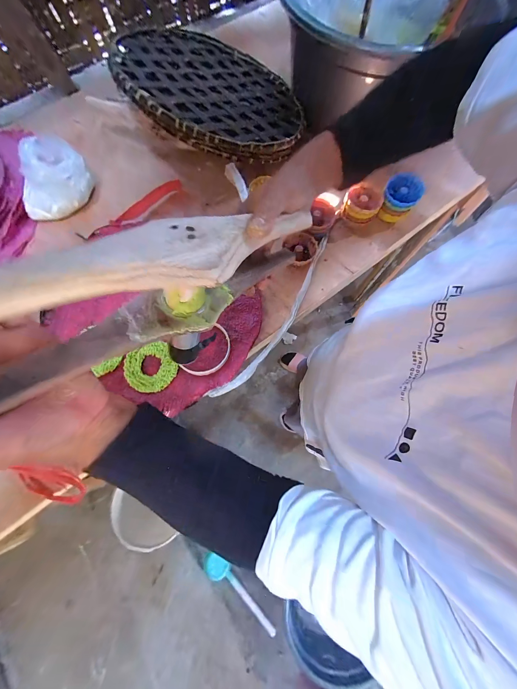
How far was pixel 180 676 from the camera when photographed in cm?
68.4

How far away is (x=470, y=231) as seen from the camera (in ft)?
0.708

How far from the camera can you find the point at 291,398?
132.7 centimetres

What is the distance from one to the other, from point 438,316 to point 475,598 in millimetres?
187

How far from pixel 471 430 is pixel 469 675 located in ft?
0.416

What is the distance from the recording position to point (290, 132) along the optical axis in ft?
1.472

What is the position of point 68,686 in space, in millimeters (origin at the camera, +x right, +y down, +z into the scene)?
(-349, 630, 451)

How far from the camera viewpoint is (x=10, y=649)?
0.428 meters

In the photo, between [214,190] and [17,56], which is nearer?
[214,190]

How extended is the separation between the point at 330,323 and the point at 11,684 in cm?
136.6

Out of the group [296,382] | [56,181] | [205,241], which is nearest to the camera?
[205,241]

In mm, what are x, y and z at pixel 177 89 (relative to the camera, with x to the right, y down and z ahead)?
(-139, -437, 419)

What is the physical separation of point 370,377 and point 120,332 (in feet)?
0.832

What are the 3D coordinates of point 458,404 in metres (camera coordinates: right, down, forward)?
(0.156, 0.047, 0.192)

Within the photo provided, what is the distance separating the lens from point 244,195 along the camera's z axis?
1.347ft

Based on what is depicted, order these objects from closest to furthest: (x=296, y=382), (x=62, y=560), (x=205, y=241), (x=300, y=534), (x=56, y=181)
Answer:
1. (x=205, y=241)
2. (x=300, y=534)
3. (x=56, y=181)
4. (x=62, y=560)
5. (x=296, y=382)

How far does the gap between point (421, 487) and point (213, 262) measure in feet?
0.741

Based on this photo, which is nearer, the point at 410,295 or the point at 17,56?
the point at 410,295

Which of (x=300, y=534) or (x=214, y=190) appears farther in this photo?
(x=214, y=190)

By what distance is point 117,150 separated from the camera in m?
0.517

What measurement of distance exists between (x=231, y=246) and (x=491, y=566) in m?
0.255

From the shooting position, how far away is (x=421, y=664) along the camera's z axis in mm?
137

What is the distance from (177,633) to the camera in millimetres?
741
